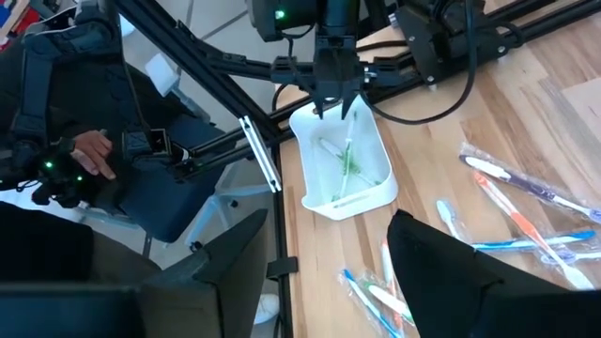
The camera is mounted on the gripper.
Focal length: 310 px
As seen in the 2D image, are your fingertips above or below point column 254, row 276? The fingertips appear above point column 254, row 276 in the 2D image.
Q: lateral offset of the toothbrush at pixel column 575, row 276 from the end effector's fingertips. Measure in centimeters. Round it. It's 29cm to the right.
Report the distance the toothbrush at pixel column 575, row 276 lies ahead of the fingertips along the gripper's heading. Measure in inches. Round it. Roughly 7in ahead of the tips.
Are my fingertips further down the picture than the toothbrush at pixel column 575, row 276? No.
